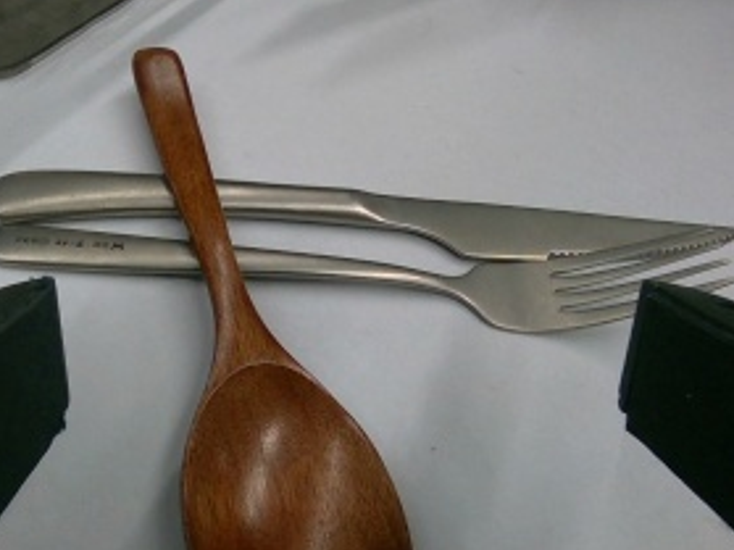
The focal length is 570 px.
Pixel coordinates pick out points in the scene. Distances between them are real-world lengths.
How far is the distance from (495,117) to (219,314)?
137mm

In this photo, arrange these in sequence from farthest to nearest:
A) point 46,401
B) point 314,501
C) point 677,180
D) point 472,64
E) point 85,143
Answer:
1. point 472,64
2. point 677,180
3. point 85,143
4. point 314,501
5. point 46,401

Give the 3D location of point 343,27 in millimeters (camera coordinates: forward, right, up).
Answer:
(237, -10, 104)

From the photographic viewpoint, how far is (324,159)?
0.19 m

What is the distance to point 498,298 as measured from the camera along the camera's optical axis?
0.534 ft

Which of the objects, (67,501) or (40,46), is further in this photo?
(40,46)

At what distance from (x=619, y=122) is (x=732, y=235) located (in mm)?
59

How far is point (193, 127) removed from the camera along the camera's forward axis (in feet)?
0.54

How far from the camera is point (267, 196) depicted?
0.17 metres

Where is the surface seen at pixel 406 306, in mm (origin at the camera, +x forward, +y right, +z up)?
(158, 10, -8)

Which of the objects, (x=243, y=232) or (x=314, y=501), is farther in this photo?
(x=243, y=232)

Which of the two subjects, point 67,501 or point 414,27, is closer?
point 67,501

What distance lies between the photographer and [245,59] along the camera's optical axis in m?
0.21

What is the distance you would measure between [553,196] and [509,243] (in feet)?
0.11

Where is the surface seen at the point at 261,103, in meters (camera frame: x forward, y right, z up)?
(0.199, -0.038, 0.061)

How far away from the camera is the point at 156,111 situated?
0.547ft

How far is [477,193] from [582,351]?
0.06 m

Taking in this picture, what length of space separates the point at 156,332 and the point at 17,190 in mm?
61

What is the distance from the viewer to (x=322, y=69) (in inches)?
8.55

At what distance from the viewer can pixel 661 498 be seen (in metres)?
0.14

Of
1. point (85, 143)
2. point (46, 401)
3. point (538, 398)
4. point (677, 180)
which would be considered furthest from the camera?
point (677, 180)

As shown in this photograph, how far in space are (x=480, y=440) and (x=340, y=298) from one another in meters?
0.05

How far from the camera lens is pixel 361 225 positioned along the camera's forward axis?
0.17 metres
